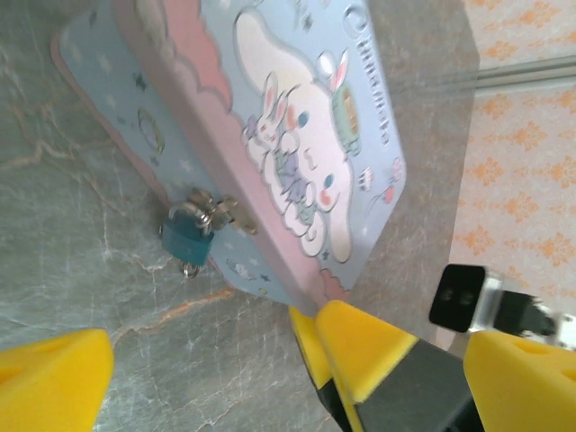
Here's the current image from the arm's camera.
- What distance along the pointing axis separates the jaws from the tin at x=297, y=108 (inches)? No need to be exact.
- 3 in
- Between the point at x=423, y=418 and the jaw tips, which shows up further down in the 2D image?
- the point at x=423, y=418
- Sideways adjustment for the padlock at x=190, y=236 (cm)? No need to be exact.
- 4 cm left
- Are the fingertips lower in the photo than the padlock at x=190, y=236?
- yes
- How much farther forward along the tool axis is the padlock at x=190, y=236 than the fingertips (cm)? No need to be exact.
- 7 cm
